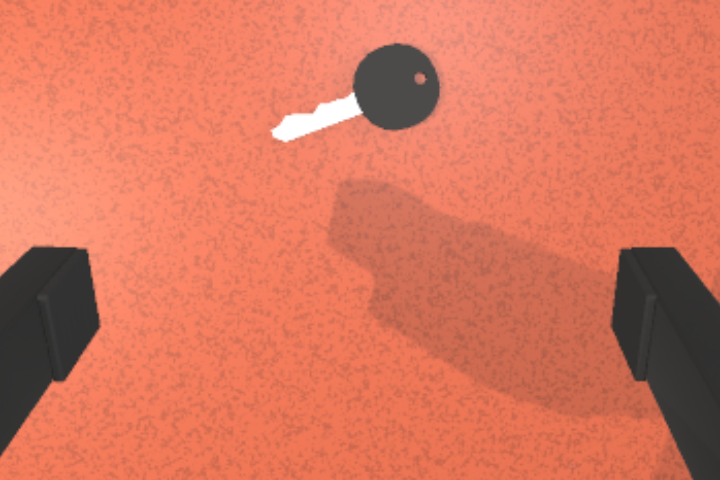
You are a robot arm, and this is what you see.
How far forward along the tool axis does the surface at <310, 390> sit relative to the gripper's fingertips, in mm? About 70 mm
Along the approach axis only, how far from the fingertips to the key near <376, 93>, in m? About 0.104 m
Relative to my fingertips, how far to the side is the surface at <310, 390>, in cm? 2.2 cm left
